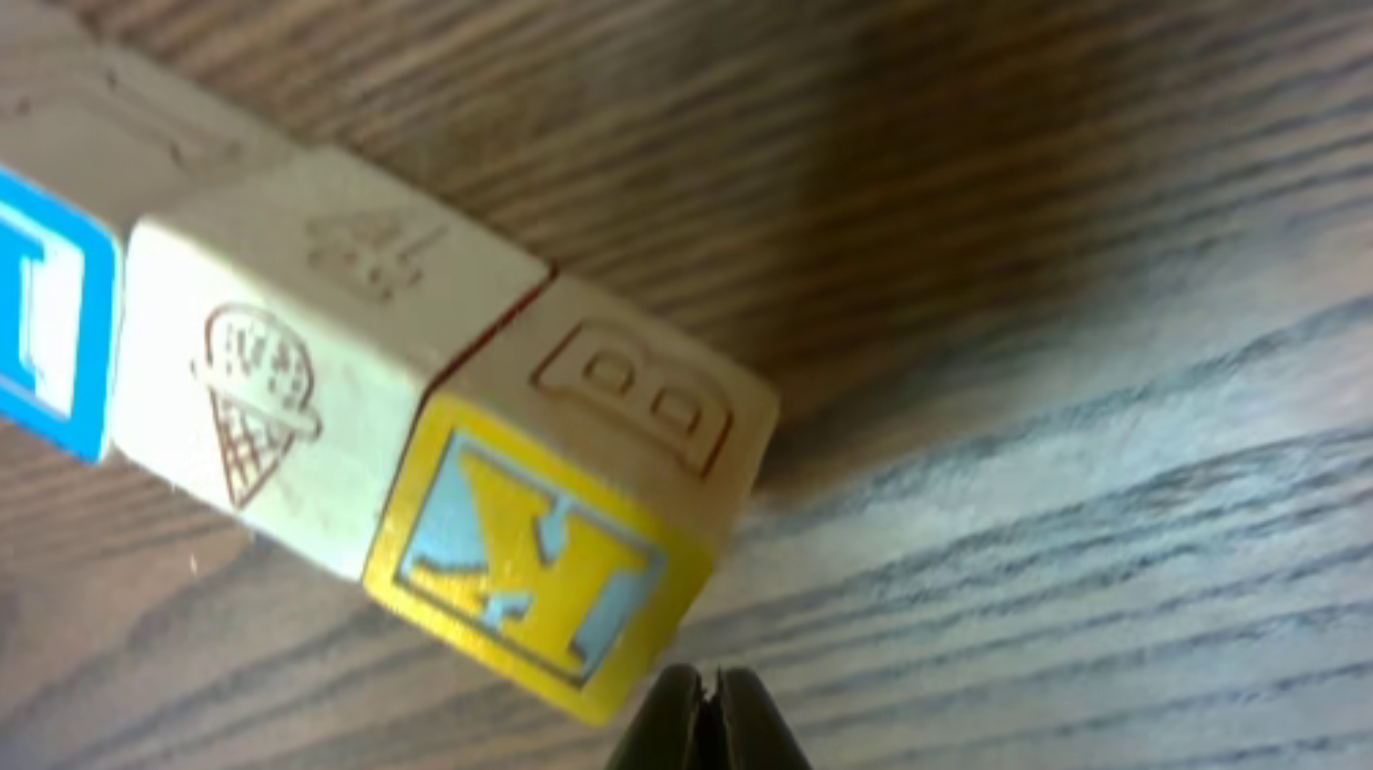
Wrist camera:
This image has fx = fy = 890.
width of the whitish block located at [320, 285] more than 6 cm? No.
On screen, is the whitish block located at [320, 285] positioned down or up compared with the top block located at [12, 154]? Down.
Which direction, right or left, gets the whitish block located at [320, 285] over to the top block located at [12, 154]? Left.
